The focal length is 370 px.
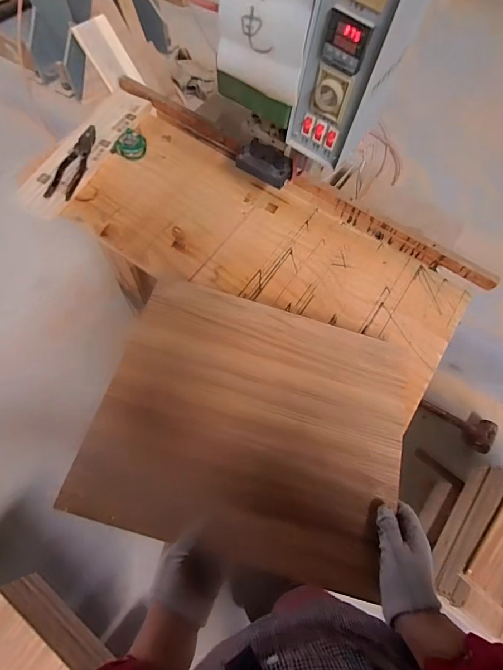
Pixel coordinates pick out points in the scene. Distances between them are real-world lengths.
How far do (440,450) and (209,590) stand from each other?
114.5 cm

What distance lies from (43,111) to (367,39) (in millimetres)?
1689

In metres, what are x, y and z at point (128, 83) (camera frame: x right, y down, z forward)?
(-0.275, -0.563, 0.829)

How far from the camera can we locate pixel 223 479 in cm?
48.8

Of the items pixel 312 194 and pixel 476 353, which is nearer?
pixel 312 194

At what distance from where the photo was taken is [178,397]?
50.1cm

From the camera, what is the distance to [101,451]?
460mm

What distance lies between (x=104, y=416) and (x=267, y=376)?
0.736 ft

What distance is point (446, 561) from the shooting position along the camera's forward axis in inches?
40.60

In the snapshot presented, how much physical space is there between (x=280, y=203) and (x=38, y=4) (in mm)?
1337

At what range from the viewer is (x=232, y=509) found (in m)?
0.475

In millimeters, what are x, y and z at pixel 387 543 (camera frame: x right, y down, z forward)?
(161, 247, 438)

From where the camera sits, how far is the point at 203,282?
0.662 meters

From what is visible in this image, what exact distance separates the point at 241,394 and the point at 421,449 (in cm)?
104.1

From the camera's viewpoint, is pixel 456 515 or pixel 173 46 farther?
pixel 173 46

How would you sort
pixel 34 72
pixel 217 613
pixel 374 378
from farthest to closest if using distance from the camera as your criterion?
pixel 34 72 > pixel 217 613 > pixel 374 378

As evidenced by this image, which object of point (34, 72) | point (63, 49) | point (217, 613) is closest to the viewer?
point (217, 613)

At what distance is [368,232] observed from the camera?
29.67 inches

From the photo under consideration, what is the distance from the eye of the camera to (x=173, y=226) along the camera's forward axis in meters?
0.716

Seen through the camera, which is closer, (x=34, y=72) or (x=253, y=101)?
(x=253, y=101)

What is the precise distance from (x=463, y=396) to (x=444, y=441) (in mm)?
221

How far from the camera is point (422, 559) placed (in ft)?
1.390

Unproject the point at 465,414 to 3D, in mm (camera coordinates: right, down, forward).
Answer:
(799, 298, 1383)
